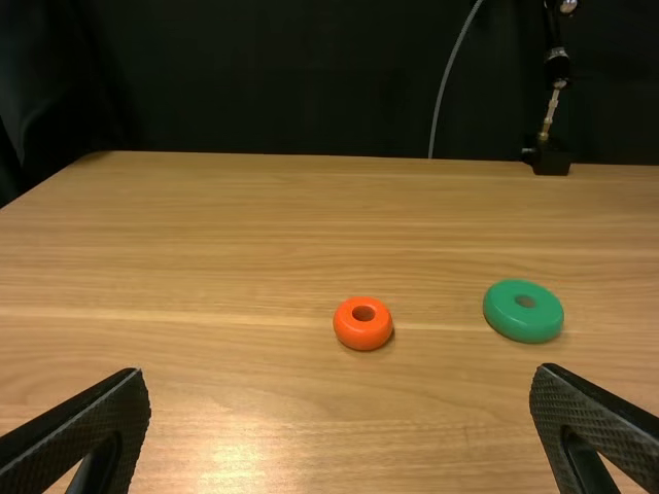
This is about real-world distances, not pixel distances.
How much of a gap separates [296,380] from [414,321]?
0.10 metres

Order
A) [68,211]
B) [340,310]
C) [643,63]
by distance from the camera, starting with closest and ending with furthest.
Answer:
[340,310] → [68,211] → [643,63]

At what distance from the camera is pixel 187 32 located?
613mm

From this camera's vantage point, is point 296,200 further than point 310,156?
No

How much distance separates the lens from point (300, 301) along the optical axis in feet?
1.10

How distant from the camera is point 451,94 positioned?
64.0 centimetres

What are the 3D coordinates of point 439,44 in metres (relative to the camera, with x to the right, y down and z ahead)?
(0.160, -0.302, 0.603)

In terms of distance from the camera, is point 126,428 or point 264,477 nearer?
point 126,428

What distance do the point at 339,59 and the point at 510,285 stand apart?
0.46m

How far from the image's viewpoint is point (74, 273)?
0.36 m

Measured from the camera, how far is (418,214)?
461 mm

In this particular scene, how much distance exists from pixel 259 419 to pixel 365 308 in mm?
107

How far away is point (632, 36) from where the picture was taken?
604 millimetres

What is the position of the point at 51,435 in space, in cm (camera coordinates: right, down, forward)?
(-4.3, 2.9, 6.1)

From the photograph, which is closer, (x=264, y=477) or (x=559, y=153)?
(x=264, y=477)

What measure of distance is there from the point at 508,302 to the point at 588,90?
1.744ft

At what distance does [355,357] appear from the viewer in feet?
0.94

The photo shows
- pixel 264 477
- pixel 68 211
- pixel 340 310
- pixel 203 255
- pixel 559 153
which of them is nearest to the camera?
pixel 264 477

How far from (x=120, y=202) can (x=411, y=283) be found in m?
0.35

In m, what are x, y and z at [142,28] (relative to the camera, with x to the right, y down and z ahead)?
(-0.294, -0.335, 0.615)

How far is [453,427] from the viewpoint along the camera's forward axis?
0.788 feet

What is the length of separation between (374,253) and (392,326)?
112 mm

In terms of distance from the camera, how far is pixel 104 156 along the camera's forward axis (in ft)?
1.96
